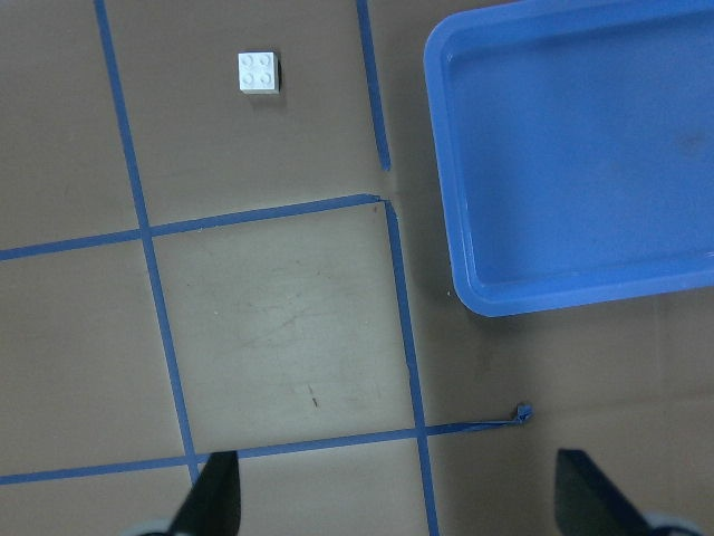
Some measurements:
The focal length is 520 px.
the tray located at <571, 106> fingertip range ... 41.4 cm.
